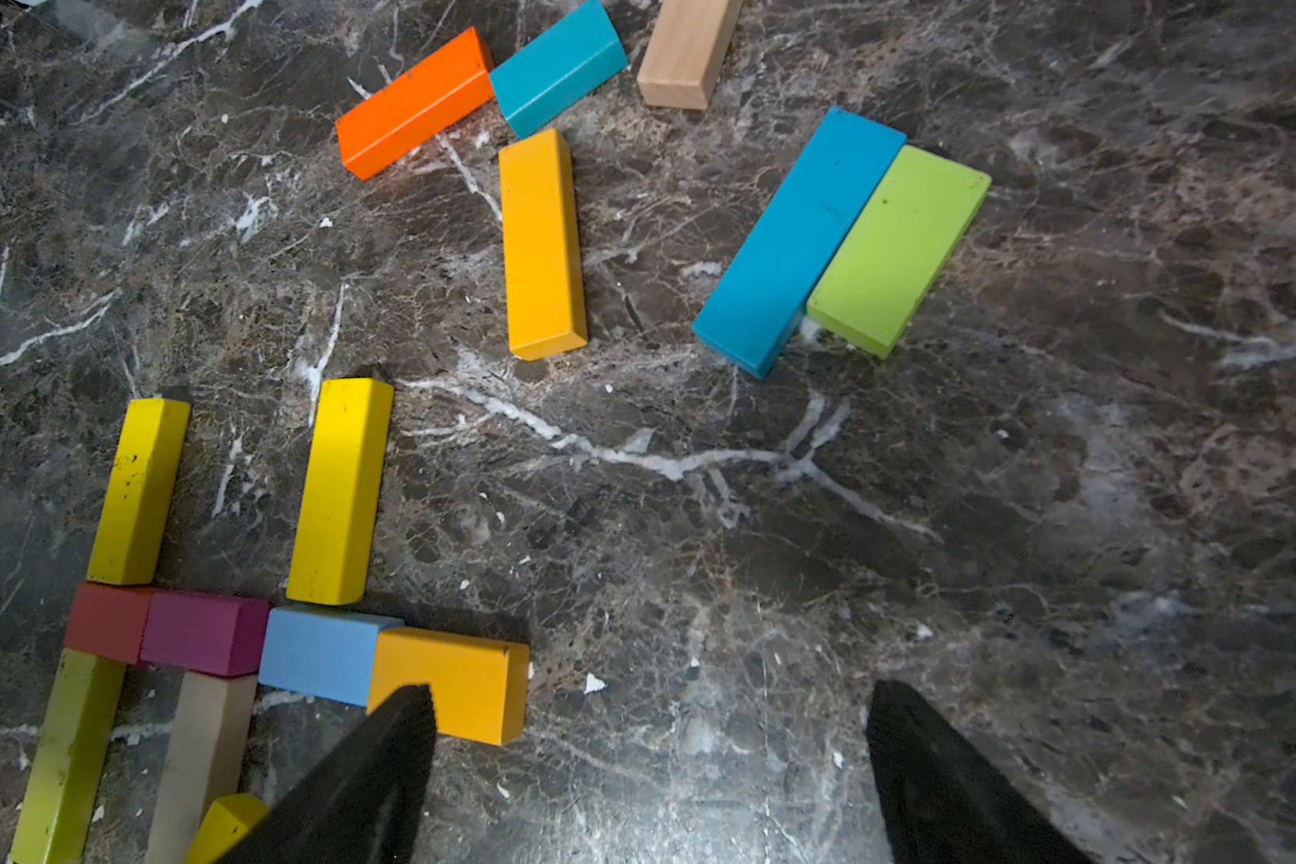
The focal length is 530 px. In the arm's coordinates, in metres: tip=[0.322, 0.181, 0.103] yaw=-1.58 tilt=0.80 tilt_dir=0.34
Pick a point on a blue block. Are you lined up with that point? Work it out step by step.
Blue block: pixel (747, 322)
Going straight down, the gripper lands at: (735, 642)
Offset right in the image ≈ 0.011 m
Offset up in the image ≈ 0.100 m
Image right, in the arm's axes = (cos(yaw), sin(yaw)) = (cos(-1.58), sin(-1.58)) = (-0.009, -1.000)
Image up, in the arm's axes = (-sin(yaw), cos(yaw)) = (1.000, -0.009)
Move = offset right × image right + offset up × image up = 0.011 × (-0.009, -1.000) + 0.100 × (1.000, -0.009) = (0.100, -0.012) m
New position = tip + move = (0.322, 0.181) + (0.100, -0.012) = (0.422, 0.169) m
Length of the move = √(0.100² + (-0.012)²) = 0.101 m
Lined up (within 0.02 m)? 0.101 ≥ 0.02, so no
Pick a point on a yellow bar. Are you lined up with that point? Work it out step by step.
Yellow bar: pixel (338, 512)
Going straight down, the gripper lands at: (735, 642)
Offset right in the image ≈ -0.164 m
Offset up in the image ≈ 0.042 m
Image right, in the arm's axes = (cos(yaw), sin(yaw)) = (cos(-1.58), sin(-1.58)) = (-0.009, -1.000)
Image up, in the arm's axes = (-sin(yaw), cos(yaw)) = (1.000, -0.009)
Move = offset right × image right + offset up × image up = -0.164 × (-0.009, -1.000) + 0.042 × (1.000, -0.009) = (0.043, 0.164) m
New position = tip + move = (0.322, 0.181) + (0.043, 0.164) = (0.365, 0.345) m
Length of the move = √(0.043² + 0.164²) = 0.170 m
Lined up (within 0.02 m)? 0.170 ≥ 0.02, so no
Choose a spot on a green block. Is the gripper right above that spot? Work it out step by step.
Green block: pixel (930, 194)
Going straight down, the gripper lands at: (735, 642)
Offset right in the image ≈ 0.073 m
Offset up in the image ≈ 0.134 m
Image right, in the arm's axes = (cos(yaw), sin(yaw)) = (cos(-1.58), sin(-1.58)) = (-0.009, -1.000)
Image up, in the arm's axes = (-sin(yaw), cos(yaw)) = (1.000, -0.009)
Move = offset right × image right + offset up × image up = 0.073 × (-0.009, -1.000) + 0.134 × (1.000, -0.009) = (0.133, -0.074) m
New position = tip + move = (0.322, 0.181) + (0.133, -0.074) = (0.455, 0.107) m
Length of the move = √(0.133² + (-0.074)²) = 0.152 m
Lined up (within 0.02 m)? 0.152 ≥ 0.02, so no
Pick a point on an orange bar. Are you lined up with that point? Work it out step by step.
Orange bar: pixel (443, 89)
Going straight down, the gripper lands at: (735, 642)
Offset right in the image ≈ -0.130 m
Offset up in the image ≈ 0.232 m
Image right, in the arm's axes = (cos(yaw), sin(yaw)) = (cos(-1.58), sin(-1.58)) = (-0.009, -1.000)
Image up, in the arm's axes = (-sin(yaw), cos(yaw)) = (1.000, -0.009)
Move = offset right × image right + offset up × image up = -0.130 × (-0.009, -1.000) + 0.232 × (1.000, -0.009) = (0.233, 0.128) m
New position = tip + move = (0.322, 0.181) + (0.233, 0.128) = (0.555, 0.309) m
Length of the move = √(0.233² + 0.128²) = 0.266 m
Lined up (within 0.02 m)? 0.266 ≥ 0.02, so no
